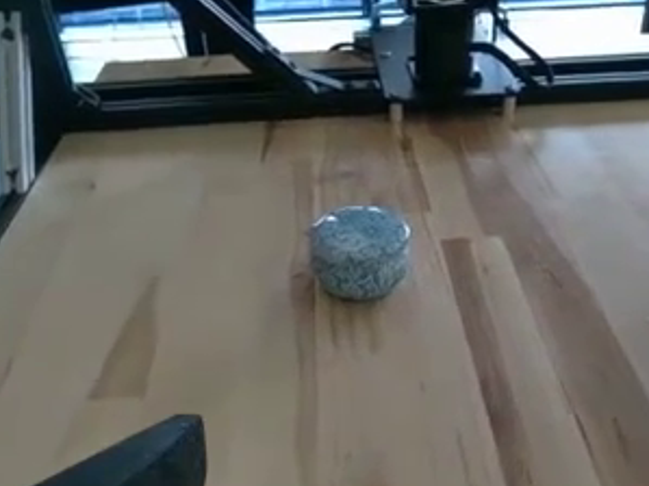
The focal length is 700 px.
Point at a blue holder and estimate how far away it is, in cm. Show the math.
Pixel: (361, 252)
Endpoints: (309, 252), (411, 252)
Apparent size = 411 - 309 = 102 px
Physical size ≈ 6.3 cm
Distance from the camera = focal length × physical size / apparent size = 700 × 6.3 / 102 = 43.2 cm
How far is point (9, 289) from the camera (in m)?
0.460
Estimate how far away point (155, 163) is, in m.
0.595
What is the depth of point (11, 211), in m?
0.539
